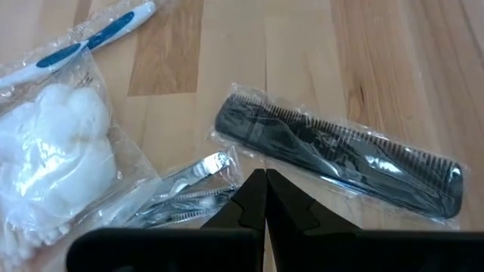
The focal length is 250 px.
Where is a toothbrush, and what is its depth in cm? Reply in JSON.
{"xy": [130, 21], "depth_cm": 16.7}
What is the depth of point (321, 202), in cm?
12.0
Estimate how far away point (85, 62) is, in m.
0.166
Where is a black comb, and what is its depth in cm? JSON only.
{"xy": [382, 168], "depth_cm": 12.0}
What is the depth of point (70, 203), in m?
0.118
